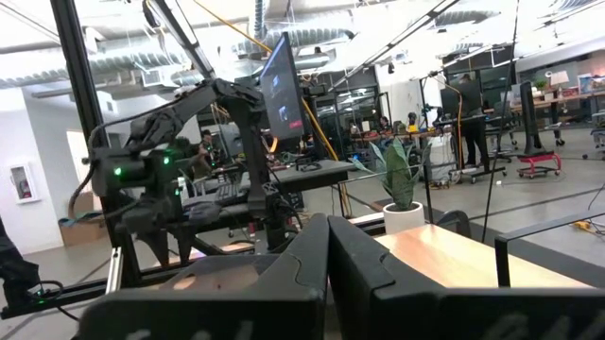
1. Tell me the distance between the camera and the spot at pixel column 118, row 17.
3.40 metres.
2. Tell me the distance between the camera and the spot at pixel column 120, row 101.
4.62 metres.
3. Tell me the distance between the camera and the spot at pixel column 417, row 85.
4.71 metres.
4. Tell me the distance between the camera and the spot at pixel column 530, row 23.
4.63 metres.
